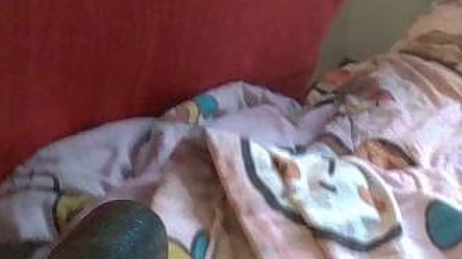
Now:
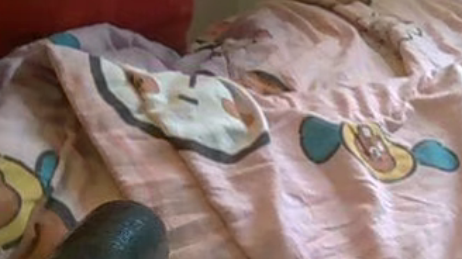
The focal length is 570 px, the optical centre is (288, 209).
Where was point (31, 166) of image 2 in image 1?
[188, 247]
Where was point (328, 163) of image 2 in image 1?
[453, 251]
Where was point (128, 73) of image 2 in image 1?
[274, 158]
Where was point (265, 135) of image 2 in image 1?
[398, 227]
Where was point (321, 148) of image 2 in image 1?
[447, 235]
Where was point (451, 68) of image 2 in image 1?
out of view
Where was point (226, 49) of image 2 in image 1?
[349, 110]
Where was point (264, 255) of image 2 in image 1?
out of view
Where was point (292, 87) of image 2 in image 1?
[416, 161]
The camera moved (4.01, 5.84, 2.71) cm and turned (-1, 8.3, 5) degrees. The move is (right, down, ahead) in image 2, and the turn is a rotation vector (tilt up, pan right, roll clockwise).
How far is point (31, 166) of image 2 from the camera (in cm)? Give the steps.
Same point in image 1: (188, 247)
Lens distortion: small
Corrected for the turn = (188, 247) rotated by (1, -8.3, -5) degrees = (104, 251)
Disparity in y = 251 - 166 = 85 px
Pixels from centre = 251 - 209 = 42 px
Depth = (focal length · move down - pixels from centre · move ahead) / disparity = (570 · 5.84 - 42 · 2.71) / 85 = (3328.8 - 113.82) / 85 = 3214.98 / 85 = 37.8 cm
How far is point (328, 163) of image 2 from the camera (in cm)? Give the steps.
Same point in image 1: (453, 251)
Lens distortion: small
Corrected for the turn = (453, 251) rotated by (1, -8.3, -5) degrees = (369, 229)
Disparity in y = 229 - 163 = 66 px
Pixels from centre = 229 - 209 = 20 px
Depth = (focal length · move down - pixels from centre · move ahead) / disparity = (570 · 5.84 - 20 · 2.71) / 66 = (3328.8 - 54.2) / 66 = 3274.6 / 66 = 49.6 cm
